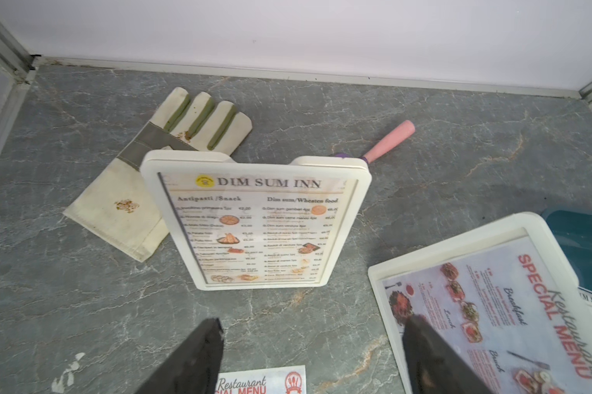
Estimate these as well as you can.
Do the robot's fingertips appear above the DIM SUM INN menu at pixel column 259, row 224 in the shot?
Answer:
No
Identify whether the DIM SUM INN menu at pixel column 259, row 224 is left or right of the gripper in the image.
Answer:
Left
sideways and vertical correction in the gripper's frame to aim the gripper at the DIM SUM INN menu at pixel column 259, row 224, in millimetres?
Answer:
44 millimetres to the left / 51 millimetres down
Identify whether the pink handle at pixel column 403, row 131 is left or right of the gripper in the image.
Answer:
Right
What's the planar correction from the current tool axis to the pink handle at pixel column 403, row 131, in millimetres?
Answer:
166 millimetres to the right / 38 millimetres down
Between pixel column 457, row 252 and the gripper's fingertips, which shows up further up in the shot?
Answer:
Pixel column 457, row 252
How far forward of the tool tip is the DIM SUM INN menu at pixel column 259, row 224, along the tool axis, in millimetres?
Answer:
137 millimetres
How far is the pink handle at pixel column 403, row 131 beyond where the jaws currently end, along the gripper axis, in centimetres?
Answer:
37.7 centimetres
